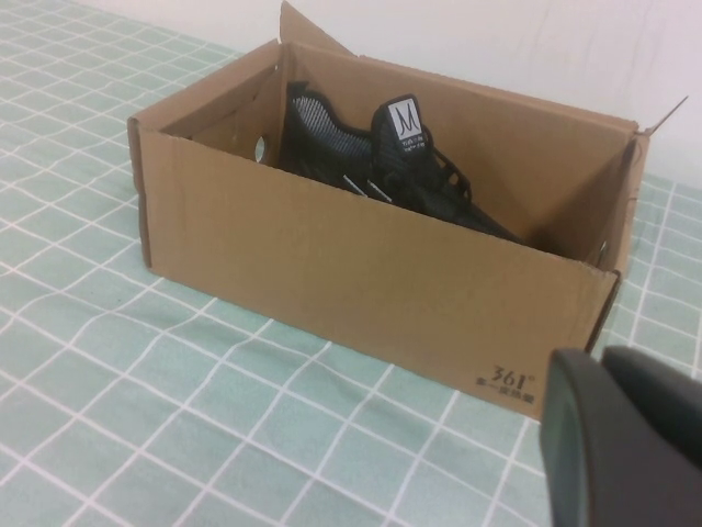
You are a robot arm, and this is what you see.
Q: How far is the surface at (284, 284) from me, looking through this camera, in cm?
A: 51.3
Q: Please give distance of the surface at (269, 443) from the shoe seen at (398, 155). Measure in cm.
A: 24.6
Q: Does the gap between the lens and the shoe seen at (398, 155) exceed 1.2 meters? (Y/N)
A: N
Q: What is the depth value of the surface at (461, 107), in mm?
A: 544
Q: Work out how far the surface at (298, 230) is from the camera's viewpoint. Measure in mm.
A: 470
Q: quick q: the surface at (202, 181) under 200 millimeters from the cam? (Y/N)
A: N
